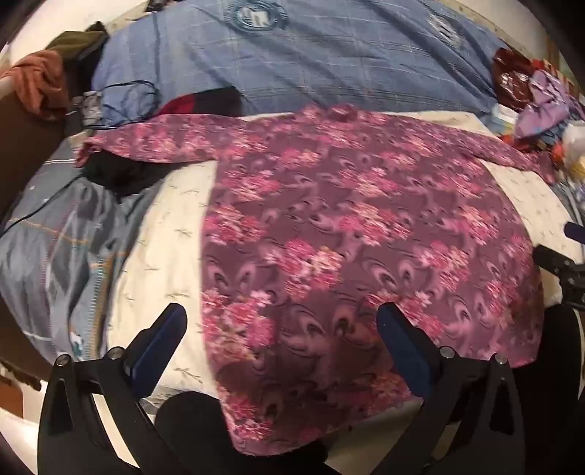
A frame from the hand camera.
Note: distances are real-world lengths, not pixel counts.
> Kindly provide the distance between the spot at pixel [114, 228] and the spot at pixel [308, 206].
0.271 metres.
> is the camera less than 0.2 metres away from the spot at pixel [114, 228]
Nope.
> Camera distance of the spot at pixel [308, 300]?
0.155 metres.
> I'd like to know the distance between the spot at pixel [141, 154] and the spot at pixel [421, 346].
0.434 metres.
